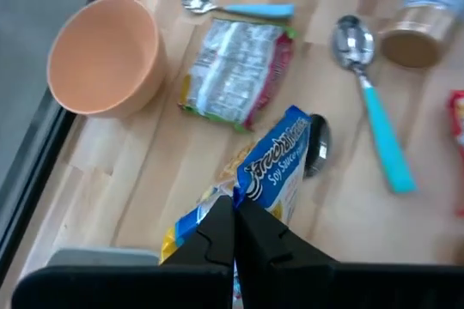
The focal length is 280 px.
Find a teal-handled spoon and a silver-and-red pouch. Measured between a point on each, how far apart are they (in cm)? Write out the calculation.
Teal-handled spoon: pixel (370, 94), depth: about 28.3 cm
Silver-and-red pouch: pixel (239, 70), depth: about 30.2 cm
Gap across the image: about 13.6 cm
Depth gap = 30.2 - 28.3 = 1.9 cm
Distance = sqrt(gap across the image^2 + depth gap^2) = sqrt(13.6^2 + 1.9^2) = 13.7 cm
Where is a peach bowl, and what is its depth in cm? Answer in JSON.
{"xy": [103, 58], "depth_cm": 37.6}
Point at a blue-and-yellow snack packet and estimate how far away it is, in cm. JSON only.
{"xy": [272, 167], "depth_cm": 12.3}
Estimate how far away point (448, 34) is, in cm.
23.6
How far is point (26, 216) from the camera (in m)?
0.384
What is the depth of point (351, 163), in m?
0.285
